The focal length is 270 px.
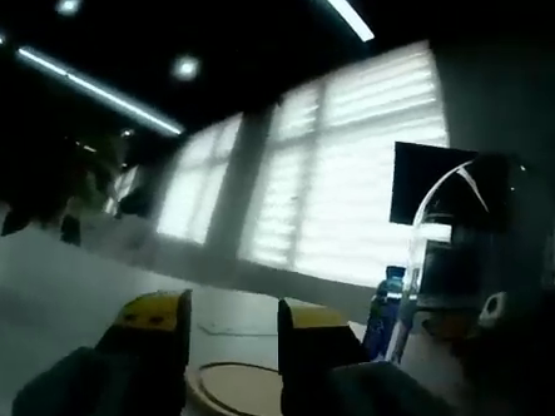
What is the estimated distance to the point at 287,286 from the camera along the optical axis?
1.933 m

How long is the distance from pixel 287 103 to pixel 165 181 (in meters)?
2.683

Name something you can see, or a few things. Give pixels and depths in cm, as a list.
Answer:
- table (38, 292): 27.4 cm

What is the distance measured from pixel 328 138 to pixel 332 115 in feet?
0.785

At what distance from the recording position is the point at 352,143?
6.589ft

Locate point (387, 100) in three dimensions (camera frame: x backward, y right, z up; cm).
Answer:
(-186.8, 90.9, 82.4)

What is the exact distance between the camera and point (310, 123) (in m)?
2.427

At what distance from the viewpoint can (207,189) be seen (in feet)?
10.578

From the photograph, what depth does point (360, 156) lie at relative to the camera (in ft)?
6.297

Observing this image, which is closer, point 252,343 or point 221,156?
point 252,343

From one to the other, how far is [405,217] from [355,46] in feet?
6.978

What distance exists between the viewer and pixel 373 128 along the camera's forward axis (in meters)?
1.900

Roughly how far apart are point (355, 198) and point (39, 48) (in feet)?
13.399

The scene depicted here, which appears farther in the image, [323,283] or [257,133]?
[257,133]

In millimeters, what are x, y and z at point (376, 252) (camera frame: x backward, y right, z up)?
(-1588, 632, -289)

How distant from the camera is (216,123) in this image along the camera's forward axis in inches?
150.74

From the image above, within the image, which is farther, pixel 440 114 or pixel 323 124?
pixel 323 124

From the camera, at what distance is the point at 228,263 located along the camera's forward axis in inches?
96.40
